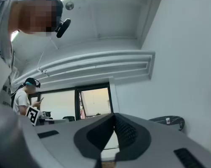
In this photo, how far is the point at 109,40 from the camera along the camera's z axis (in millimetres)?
1856

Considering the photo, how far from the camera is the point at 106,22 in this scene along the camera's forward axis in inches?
56.74

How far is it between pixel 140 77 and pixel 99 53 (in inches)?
42.76

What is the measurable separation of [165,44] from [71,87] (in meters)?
2.377

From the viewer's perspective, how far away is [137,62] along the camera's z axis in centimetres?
138.2

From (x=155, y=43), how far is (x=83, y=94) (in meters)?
2.212

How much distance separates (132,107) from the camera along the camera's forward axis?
1.189 metres

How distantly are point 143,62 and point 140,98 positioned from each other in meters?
0.905

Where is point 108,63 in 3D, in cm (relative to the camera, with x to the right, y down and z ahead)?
(6.4, -42.7, 128.7)

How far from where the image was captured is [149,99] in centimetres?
119.2

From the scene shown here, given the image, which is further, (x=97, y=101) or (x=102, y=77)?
(x=97, y=101)

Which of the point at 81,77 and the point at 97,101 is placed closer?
the point at 81,77

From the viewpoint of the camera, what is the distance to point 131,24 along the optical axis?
1432 mm

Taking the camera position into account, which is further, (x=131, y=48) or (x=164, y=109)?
(x=131, y=48)

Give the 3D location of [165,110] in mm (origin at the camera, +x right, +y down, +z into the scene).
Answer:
(1200, 568, 911)

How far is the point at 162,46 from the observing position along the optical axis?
749 millimetres

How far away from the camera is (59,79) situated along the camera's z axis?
1595 mm

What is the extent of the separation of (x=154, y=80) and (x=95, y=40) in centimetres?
213.6

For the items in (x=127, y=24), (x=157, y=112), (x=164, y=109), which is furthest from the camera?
(x=127, y=24)

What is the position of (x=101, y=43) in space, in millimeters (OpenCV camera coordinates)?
(-170, -1321, 1841)

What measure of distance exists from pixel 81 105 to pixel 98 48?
1.744m

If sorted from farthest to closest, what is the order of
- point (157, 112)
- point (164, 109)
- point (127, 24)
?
point (127, 24) → point (157, 112) → point (164, 109)

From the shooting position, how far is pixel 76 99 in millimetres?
1605
